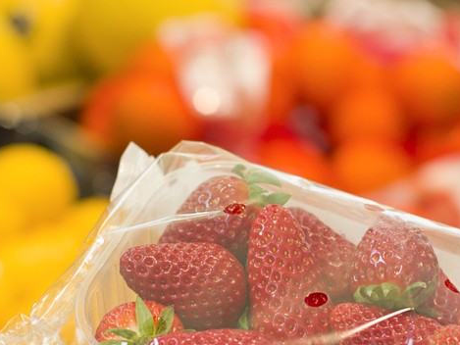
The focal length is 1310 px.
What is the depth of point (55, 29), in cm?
100.9
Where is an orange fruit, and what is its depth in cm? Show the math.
Pixel: (151, 114)
Edges: (113, 103), (201, 128)
Span in the image = √((201 − 113)² + (128 − 103)²) = 91 px
Physical span ≈ 6.1 cm
Depth = focal length × physical span / span in the image = 1310 × 6.1 / 91 = 87.8 cm
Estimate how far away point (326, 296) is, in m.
0.446
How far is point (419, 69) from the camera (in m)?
0.945
